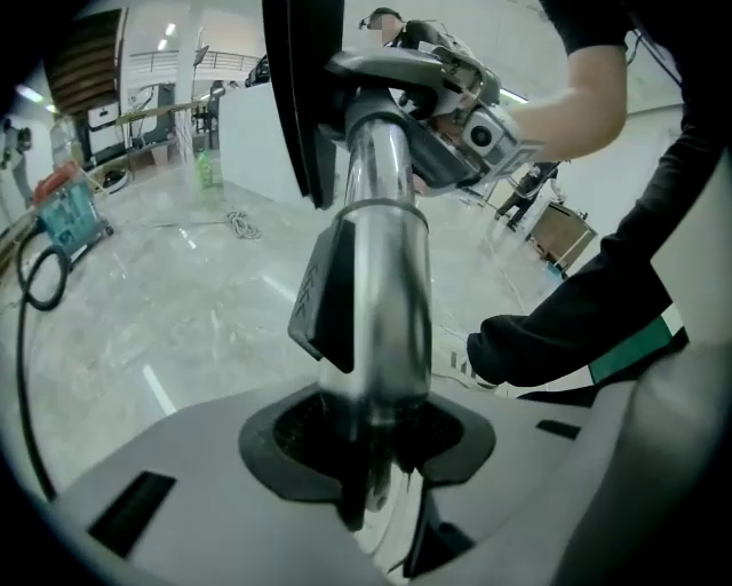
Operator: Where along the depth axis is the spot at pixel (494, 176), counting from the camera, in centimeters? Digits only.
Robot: 12.7
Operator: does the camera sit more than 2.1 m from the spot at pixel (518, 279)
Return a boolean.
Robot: false
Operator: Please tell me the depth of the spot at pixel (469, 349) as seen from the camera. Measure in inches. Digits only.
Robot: 13.2
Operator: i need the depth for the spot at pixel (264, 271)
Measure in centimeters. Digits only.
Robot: 46.5
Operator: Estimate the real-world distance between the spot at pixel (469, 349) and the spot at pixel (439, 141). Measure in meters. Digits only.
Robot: 0.379
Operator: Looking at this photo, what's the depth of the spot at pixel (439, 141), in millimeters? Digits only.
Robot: 114
